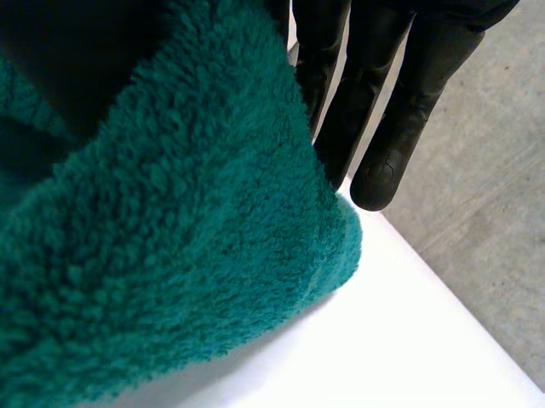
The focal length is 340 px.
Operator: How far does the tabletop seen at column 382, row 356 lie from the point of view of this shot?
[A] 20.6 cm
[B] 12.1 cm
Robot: A
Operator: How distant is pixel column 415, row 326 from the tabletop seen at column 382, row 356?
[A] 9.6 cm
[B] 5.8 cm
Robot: A
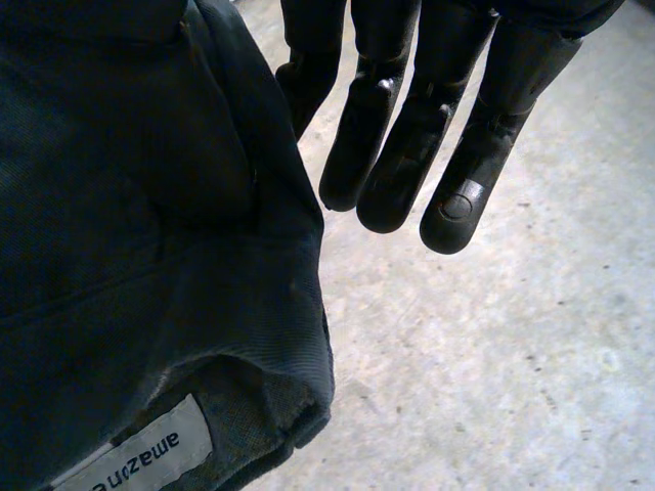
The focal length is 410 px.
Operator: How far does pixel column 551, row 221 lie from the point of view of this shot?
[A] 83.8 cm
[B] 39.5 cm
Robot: A
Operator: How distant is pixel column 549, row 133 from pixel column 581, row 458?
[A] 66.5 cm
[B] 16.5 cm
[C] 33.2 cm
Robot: A
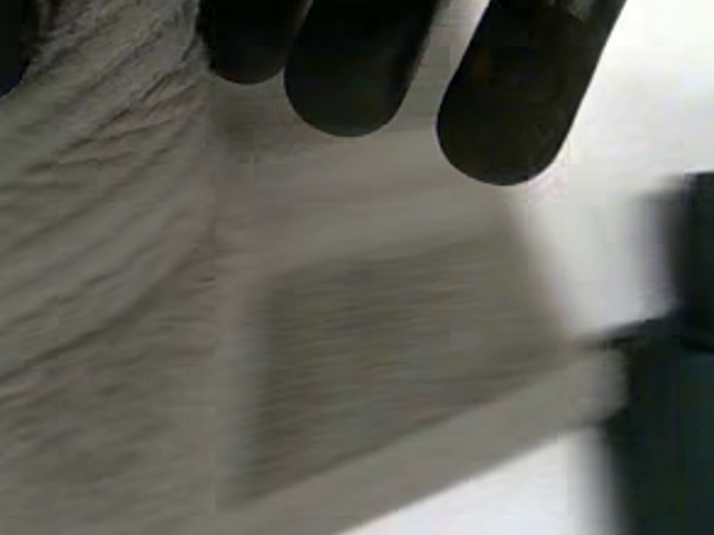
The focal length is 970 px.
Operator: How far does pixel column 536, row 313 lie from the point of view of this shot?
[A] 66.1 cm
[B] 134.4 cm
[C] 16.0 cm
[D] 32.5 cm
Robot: D
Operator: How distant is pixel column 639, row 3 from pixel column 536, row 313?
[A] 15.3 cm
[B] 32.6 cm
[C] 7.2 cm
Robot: A
